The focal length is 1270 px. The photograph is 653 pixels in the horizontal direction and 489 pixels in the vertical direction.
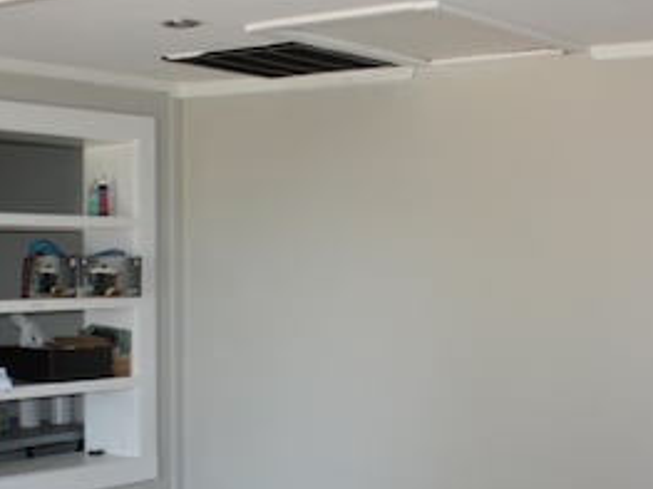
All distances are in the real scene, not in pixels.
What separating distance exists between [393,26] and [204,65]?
101 centimetres

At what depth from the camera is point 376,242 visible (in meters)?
4.54

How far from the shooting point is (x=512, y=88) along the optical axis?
4210mm

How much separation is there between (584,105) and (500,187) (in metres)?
0.40

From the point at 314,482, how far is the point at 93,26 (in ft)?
6.30

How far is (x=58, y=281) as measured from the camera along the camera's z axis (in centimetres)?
473

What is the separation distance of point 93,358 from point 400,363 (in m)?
1.16

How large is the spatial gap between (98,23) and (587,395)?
1.91 meters

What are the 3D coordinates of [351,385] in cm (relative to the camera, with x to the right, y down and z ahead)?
(9, 51, 461)

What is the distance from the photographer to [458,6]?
131 inches

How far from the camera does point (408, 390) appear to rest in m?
4.46

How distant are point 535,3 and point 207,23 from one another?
0.94m

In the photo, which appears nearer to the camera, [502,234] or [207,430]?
[502,234]

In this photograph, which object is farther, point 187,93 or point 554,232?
point 187,93

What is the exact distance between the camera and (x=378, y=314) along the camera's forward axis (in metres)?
4.54

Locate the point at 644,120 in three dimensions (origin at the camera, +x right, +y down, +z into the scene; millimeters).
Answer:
(999, -390, 3971)

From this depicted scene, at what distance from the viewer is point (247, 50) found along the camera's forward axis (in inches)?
160

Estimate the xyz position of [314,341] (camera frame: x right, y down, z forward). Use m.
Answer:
(-0.04, 0.36, 4.71)

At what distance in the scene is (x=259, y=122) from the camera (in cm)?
487

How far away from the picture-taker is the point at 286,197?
4.78 meters
